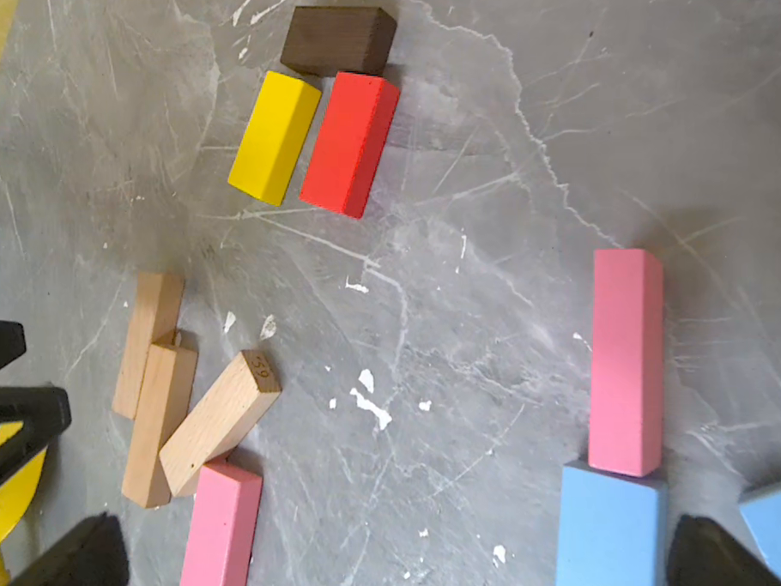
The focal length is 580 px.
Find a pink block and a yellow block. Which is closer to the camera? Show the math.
Pink block: at (626, 341), depth ≈ 17.0 cm
Yellow block: at (277, 127), depth ≈ 29.3 cm
Compare the depths: 17.0 < 29.3
Closer: pink block
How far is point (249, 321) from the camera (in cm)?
29.9
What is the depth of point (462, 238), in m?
0.24
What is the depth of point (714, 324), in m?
0.18
